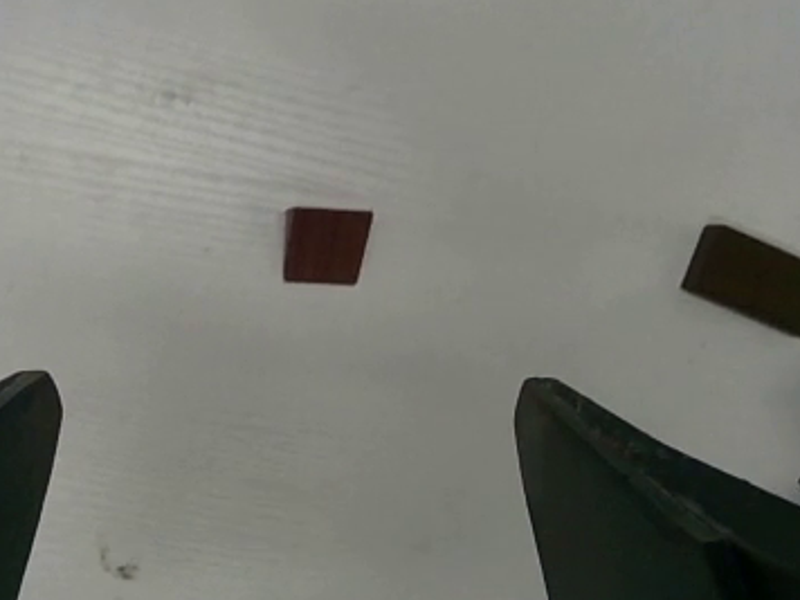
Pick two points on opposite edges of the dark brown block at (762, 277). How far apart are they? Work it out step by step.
Actual size: about 3.0 cm
Edges: (747, 314), (775, 248)
Apparent size = sqrt((775 - 747)^2 + (314 - 248)^2) = 72 px
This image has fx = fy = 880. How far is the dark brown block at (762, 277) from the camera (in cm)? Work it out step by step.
Depth = focal length * actual size / apparent size = 880 * 3.0 / 72 = 36.7 cm
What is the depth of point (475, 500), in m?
0.361
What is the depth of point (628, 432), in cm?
11.3
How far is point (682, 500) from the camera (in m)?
0.090
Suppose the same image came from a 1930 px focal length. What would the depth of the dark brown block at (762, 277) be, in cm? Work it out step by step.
Depth = focal length * actual size / apparent size = 1930 * 3.0 / 72 = 80.4 cm
